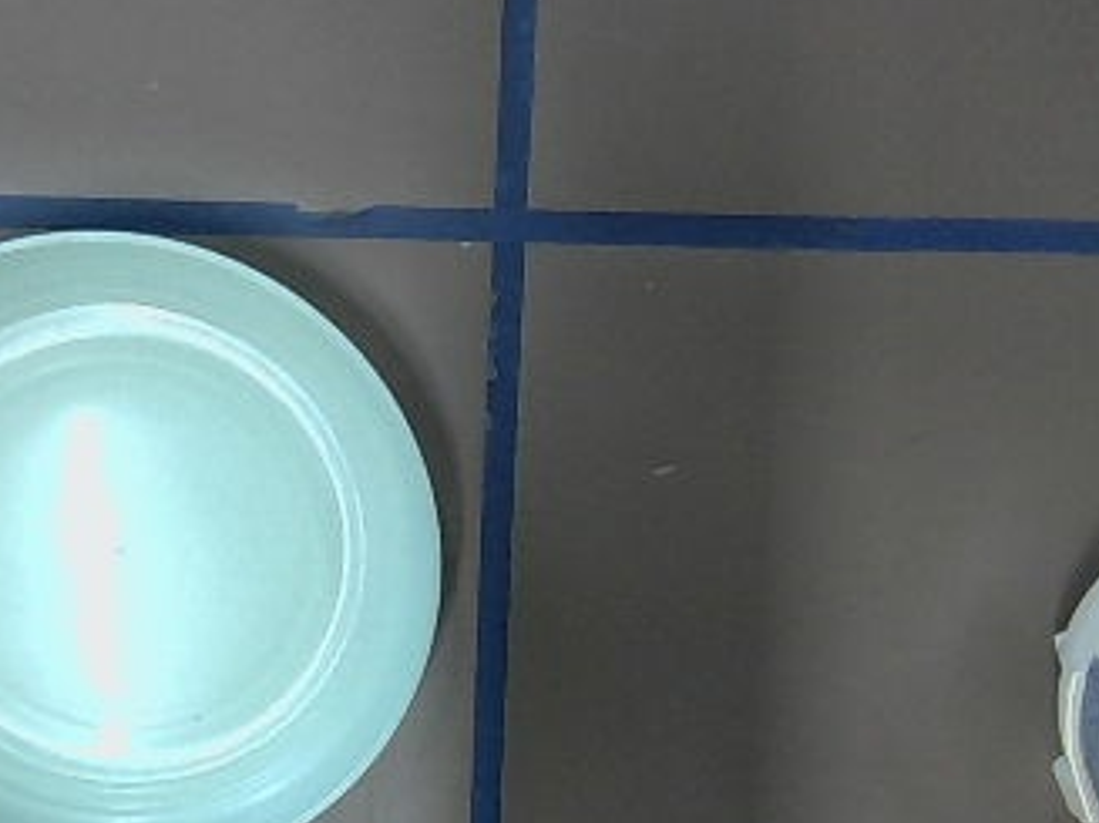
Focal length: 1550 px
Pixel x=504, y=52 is 0.0 cm above the table.
